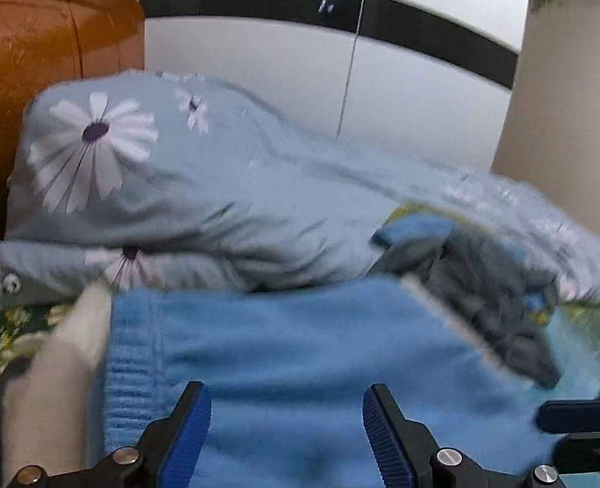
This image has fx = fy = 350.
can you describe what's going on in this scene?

a gripper with two dark, blue-sided fingers is pointed at a piece of blue fabric with a ribbed edge. behind it there's rumpled grey-blue bedding printed with white daisies, plus a crumpled dark grey cloth on the right. in the background there's a white surface with a black stripe and something shiny and orange-brown at the upper left.

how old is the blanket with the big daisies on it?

can't tell from the photo

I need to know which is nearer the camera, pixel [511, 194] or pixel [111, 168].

pixel [111, 168]

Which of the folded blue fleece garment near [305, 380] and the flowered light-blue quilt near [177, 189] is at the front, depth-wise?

the folded blue fleece garment

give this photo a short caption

gripper facing blue fabric and rumpled bedding

